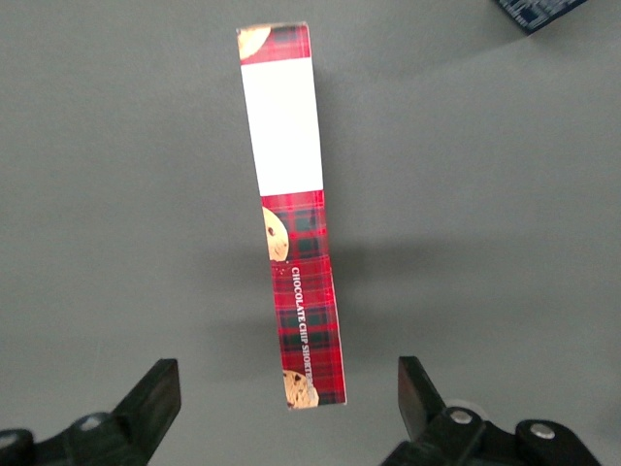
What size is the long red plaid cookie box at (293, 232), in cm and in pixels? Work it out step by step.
Real size ≈ 22.5 cm
Edges: (272, 24), (311, 407)
Apparent size = sqrt((311 - 272)^2 + (407 - 24)^2) = 385 px
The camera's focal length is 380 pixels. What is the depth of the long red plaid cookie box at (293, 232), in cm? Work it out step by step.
Distance from the camera = focal length * real size / apparent size = 380 * 22.5 / 385 = 22.2 cm
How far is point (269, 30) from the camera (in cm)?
19.6
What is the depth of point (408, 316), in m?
0.327
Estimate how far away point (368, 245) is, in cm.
31.5
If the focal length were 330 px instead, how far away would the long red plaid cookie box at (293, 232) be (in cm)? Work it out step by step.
Distance from the camera = focal length * real size / apparent size = 330 * 22.5 / 385 = 19.3 cm
